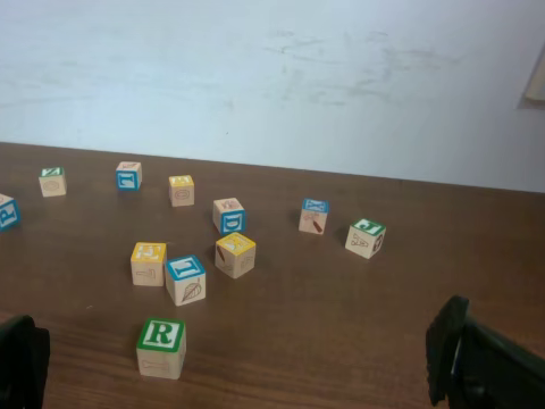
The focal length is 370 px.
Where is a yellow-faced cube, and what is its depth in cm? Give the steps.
Position in the image: (234, 245)
Edges: (234, 277), (236, 233)
Apparent size = √((236 − 234)² + (277 − 233)²) = 44 px
Real size ≈ 4.5 cm
Depth = focal length × real size / apparent size = 370 × 4.5 / 44 = 37.8 cm
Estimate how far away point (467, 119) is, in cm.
53.9
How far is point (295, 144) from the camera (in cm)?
60.1
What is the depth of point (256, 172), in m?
0.604
